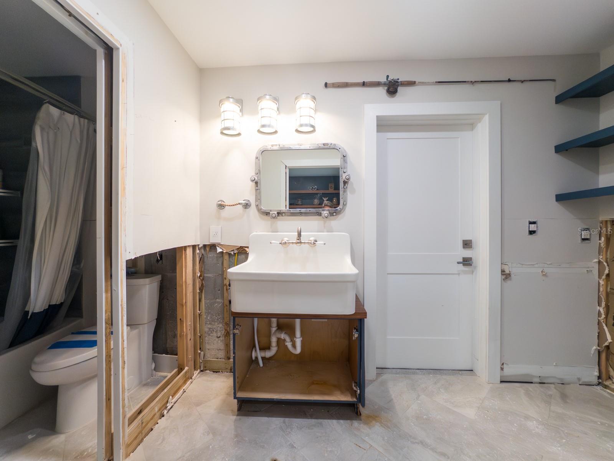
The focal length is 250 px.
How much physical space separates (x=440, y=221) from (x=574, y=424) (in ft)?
4.07

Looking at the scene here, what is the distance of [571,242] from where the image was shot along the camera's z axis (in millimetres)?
1597

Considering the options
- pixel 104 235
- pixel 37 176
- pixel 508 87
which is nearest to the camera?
pixel 104 235

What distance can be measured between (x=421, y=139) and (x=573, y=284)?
4.40 ft

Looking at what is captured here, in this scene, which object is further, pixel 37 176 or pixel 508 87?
pixel 508 87

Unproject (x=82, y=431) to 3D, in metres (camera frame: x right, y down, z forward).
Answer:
(-1.11, 0.99, 1.23)

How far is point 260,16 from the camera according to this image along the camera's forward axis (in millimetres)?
1312

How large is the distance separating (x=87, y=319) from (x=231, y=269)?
3.81 ft

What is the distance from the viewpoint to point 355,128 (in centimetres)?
166

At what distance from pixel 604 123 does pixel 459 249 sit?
1133 mm

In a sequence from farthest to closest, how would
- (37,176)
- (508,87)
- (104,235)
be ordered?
(508,87)
(37,176)
(104,235)

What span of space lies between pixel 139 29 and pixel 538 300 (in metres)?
2.69

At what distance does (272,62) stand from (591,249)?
7.84ft

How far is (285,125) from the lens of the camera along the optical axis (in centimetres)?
167

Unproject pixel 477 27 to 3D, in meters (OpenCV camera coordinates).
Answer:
(0.94, -1.11, 1.37)

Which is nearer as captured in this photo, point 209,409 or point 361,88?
point 209,409

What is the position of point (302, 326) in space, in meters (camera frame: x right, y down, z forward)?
(-0.03, 0.66, 1.72)

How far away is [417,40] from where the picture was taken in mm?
1475

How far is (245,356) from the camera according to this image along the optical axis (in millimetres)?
1507

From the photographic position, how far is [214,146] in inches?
67.3

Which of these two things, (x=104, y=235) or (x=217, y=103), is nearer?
(x=104, y=235)

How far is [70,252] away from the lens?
1.44 meters

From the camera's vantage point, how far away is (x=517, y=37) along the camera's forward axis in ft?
4.74
